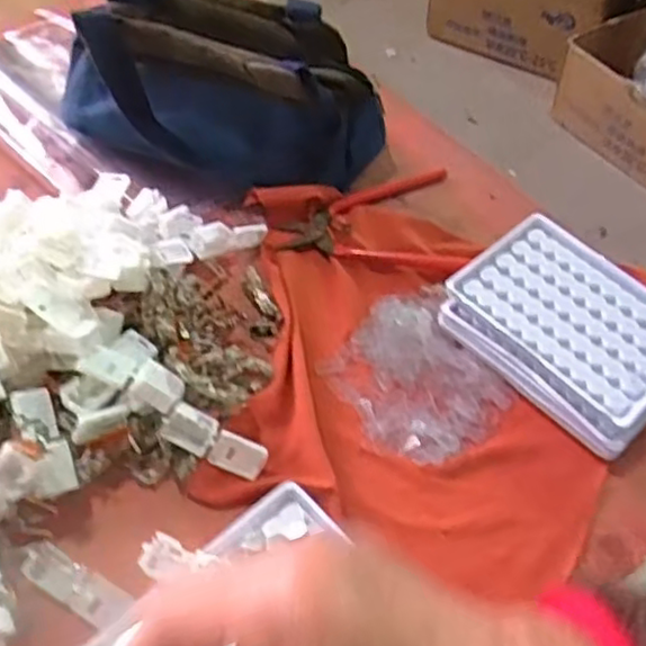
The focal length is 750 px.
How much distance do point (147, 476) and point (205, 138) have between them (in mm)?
263

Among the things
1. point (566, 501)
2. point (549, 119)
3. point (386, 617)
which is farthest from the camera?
point (549, 119)

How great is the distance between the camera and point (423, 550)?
397 mm

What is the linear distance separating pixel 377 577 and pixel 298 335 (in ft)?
0.781

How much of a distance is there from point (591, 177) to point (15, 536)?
125.6 centimetres

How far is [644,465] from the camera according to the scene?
1.427ft

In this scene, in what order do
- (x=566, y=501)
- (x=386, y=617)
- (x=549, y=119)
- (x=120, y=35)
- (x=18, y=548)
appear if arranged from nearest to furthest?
(x=386, y=617)
(x=18, y=548)
(x=566, y=501)
(x=120, y=35)
(x=549, y=119)

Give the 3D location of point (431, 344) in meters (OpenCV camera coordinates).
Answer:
(0.068, 0.013, 0.470)

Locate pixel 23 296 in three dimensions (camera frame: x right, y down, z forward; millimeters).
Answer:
(-157, -14, 395)

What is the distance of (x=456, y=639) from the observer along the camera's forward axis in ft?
0.782

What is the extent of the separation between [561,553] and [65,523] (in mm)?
255

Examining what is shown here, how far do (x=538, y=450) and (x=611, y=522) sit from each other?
0.052 m

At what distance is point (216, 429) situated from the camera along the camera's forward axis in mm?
401

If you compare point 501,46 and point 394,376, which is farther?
point 501,46

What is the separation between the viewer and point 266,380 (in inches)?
17.49

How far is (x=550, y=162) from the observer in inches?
56.17

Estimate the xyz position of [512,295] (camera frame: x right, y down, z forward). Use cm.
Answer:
(11.7, -1.7, 46.5)

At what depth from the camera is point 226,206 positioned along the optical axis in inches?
21.77

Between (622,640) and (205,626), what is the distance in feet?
0.448

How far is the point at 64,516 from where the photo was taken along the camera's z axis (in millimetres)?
394

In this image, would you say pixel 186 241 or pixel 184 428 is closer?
pixel 184 428

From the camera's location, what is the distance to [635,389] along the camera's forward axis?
0.429 m

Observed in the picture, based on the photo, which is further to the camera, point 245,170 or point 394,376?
point 245,170
